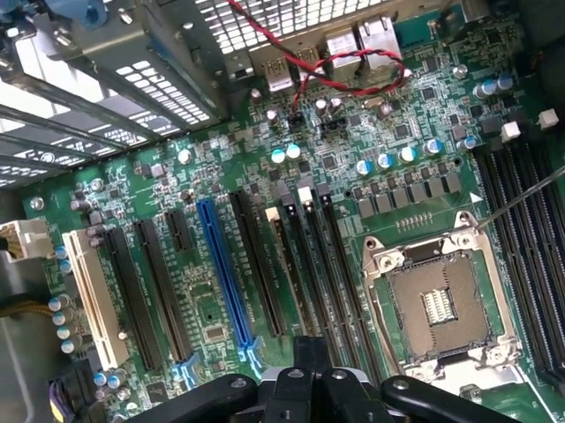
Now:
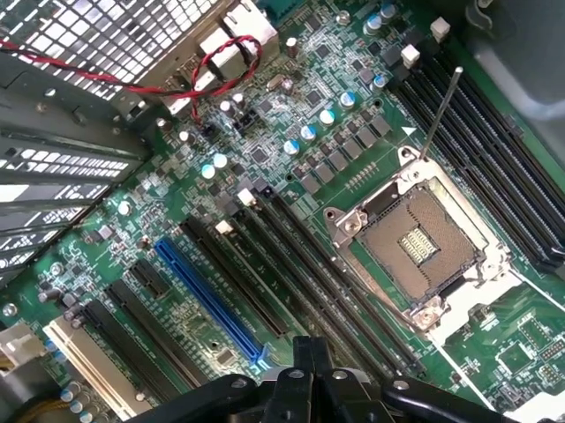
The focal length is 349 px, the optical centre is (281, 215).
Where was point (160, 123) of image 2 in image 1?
[254, 94]
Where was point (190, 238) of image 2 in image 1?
[233, 209]
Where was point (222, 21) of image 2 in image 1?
[357, 28]
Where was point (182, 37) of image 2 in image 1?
[316, 26]
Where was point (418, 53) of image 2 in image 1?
[518, 132]
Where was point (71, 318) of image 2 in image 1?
[91, 235]
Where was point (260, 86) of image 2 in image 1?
[358, 100]
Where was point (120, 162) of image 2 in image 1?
[204, 113]
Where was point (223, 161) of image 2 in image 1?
[296, 153]
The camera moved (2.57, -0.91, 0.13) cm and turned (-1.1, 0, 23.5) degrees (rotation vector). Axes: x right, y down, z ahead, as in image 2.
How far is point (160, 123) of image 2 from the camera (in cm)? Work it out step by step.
In image 1: (254, 94)
Lens distortion: small
With the camera's turn undone = (254, 94) rotated by (1.1, 0, -23.5) degrees = (206, 108)
Disparity in x = 206 - 160 = 46 px
Pixels from centre = 206 - 281 = -75 px
Depth = (focal length * move right - pixels from centre * move ahead) / disparity = (349 * 2.57 - (-75) * 0.13) / 46 = (896.93 - (-9.75)) / 46 = 906.68 / 46 = 19.7 cm
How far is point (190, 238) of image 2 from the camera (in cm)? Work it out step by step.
In image 1: (233, 209)
Lens distortion: small
With the camera's turn undone = (233, 209) rotated by (1.1, 0, -23.5) degrees = (233, 222)
Disparity in x = 233 - 190 = 43 px
Pixels from centre = 233 - 281 = -48 px
Depth = (focal length * move right - pixels from centre * move ahead) / disparity = (349 * 2.57 - (-48) * 0.13) / 43 = (896.93 - (-6.24)) / 43 = 903.17 / 43 = 21.0 cm
